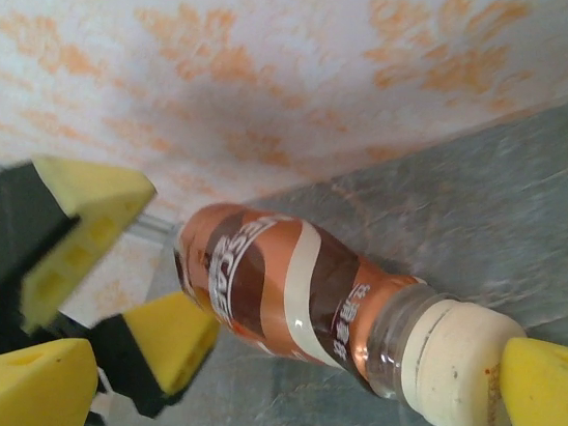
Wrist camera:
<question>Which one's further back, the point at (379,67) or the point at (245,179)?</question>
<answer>The point at (245,179)</answer>
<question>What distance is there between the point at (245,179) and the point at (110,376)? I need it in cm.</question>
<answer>Approximately 16 cm</answer>
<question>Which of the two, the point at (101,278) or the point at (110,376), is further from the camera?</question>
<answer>The point at (101,278)</answer>
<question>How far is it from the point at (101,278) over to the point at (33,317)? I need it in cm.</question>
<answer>Approximately 52 cm</answer>
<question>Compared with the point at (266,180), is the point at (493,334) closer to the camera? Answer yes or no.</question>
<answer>Yes</answer>
